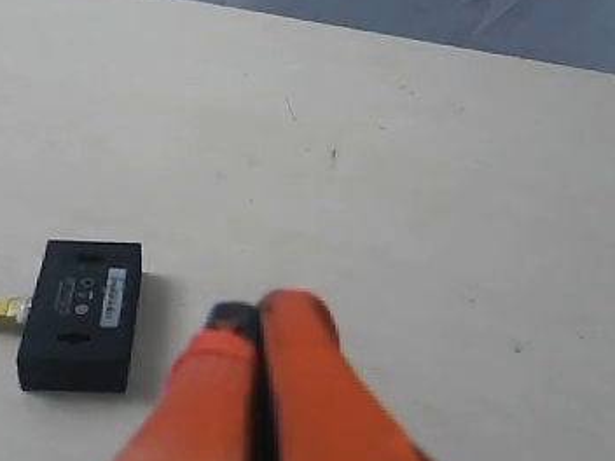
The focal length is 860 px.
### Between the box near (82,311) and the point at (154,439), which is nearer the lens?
the point at (154,439)

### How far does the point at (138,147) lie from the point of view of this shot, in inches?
23.4 in

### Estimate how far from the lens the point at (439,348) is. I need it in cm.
49.7 cm

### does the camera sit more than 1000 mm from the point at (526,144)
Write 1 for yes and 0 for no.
0

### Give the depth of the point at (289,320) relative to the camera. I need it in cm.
11.3 cm

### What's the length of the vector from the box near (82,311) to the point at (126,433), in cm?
6.6 cm

